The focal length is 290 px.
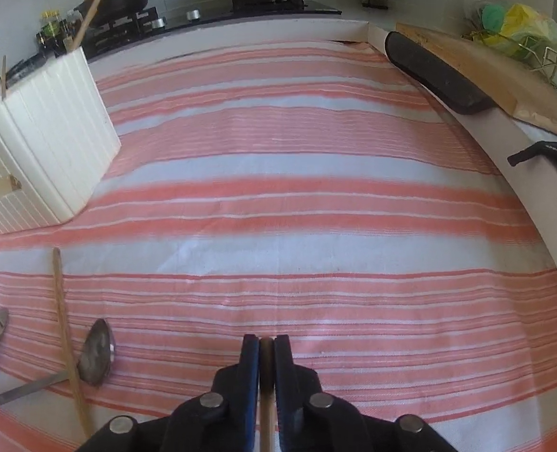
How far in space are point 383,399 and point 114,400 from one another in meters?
0.14

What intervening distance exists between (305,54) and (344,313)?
0.44m

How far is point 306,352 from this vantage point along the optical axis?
0.419ft

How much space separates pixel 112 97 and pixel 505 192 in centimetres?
53.7

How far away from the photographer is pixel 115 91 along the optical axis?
1.354 ft

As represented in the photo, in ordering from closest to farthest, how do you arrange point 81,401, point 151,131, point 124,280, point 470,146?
1. point 81,401
2. point 124,280
3. point 470,146
4. point 151,131

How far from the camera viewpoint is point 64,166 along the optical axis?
186 millimetres

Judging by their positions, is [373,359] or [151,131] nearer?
[373,359]

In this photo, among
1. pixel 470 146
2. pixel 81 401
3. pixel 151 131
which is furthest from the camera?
pixel 151 131

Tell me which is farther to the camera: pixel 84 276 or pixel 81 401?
pixel 84 276

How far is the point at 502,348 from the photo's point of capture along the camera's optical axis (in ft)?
0.38

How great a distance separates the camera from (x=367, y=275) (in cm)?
15.3

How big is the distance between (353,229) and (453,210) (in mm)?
82

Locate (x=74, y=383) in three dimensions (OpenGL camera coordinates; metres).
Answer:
(-0.114, -0.084, -0.115)

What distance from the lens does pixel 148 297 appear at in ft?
0.50

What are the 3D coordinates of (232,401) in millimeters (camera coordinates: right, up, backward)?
(-12, -46, -66)

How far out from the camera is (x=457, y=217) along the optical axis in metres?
0.18

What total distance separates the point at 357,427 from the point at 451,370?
0.09 m

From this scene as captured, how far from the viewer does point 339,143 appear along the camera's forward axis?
0.23 metres

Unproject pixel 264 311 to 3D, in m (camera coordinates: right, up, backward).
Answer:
(-0.007, -0.043, -0.143)

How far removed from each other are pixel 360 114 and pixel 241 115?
0.385 feet

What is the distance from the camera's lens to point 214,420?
0.189 feet
